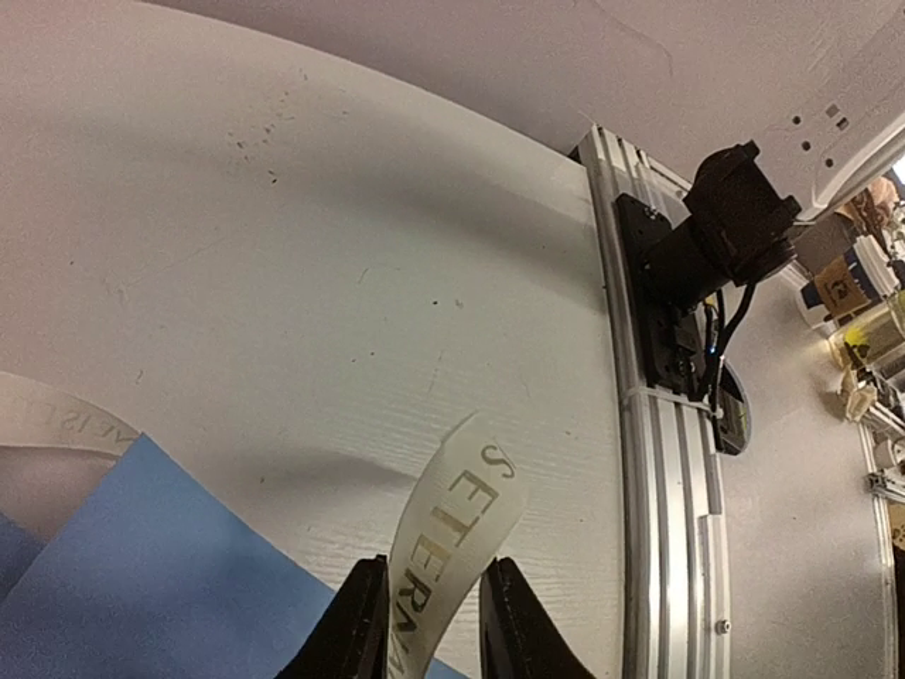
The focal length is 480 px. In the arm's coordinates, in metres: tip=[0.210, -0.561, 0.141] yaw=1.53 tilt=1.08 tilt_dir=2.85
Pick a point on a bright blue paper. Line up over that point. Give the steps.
Bright blue paper: pixel (156, 586)
Where the gripper would land: (441, 574)
Offset right in the picture ≈ -0.067 m
Offset up in the picture ≈ -0.011 m
Picture right, in the arm's axes = (cos(yaw), sin(yaw)) = (cos(1.53), sin(1.53)) = (0.041, 0.999)
Picture up, in the arm's axes = (-sin(yaw), cos(yaw)) = (-0.999, 0.041)
Move = offset right × picture right + offset up × picture up = -0.067 × (0.041, 0.999) + (-0.011) × (-0.999, 0.041) = (0.008, -0.067) m
Goal = tip + move = (0.210, -0.561) + (0.008, -0.067) = (0.218, -0.628) m
Length of the move = √(0.008² + (-0.067)²) = 0.067 m
Lined up before moving (within 0.02 m)? 0.067 ≥ 0.02, so no
